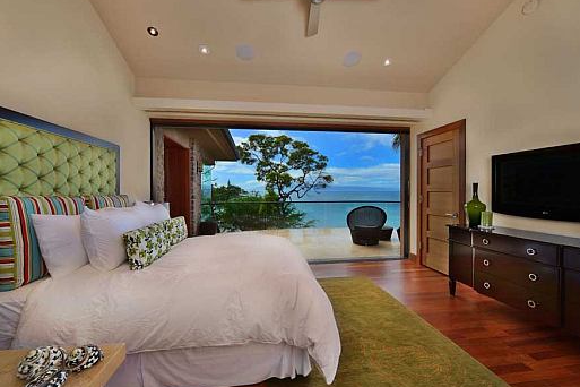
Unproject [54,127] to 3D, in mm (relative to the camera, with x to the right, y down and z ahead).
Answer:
(-1663, -467, 1975)

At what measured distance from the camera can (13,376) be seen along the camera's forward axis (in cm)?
90

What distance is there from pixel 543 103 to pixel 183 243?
11.4 feet

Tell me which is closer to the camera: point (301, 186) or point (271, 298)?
point (271, 298)

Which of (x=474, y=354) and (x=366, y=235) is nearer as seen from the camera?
(x=474, y=354)

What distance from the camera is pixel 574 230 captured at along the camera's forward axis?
92.4 inches

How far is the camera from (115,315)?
4.64ft

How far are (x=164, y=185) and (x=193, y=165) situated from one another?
86 cm

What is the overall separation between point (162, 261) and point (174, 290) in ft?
1.47

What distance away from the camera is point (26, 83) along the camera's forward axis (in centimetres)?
184

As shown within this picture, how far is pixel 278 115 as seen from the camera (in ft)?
13.0

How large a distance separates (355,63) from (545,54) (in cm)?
182

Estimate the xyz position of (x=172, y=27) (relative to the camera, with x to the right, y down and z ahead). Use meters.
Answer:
(-1.25, -1.75, 2.97)

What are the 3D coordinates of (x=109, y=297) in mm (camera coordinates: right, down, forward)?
(-935, 534, 1452)

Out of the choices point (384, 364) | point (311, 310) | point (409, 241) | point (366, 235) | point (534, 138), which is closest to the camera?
point (311, 310)

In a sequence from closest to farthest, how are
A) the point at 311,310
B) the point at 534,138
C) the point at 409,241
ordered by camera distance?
the point at 311,310, the point at 534,138, the point at 409,241

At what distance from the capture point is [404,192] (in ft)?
15.8

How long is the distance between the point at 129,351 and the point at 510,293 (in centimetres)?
288

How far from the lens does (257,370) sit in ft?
5.39

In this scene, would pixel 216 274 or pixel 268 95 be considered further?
pixel 268 95

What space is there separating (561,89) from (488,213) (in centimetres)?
121

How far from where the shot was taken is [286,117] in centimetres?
401

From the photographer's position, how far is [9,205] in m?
1.48
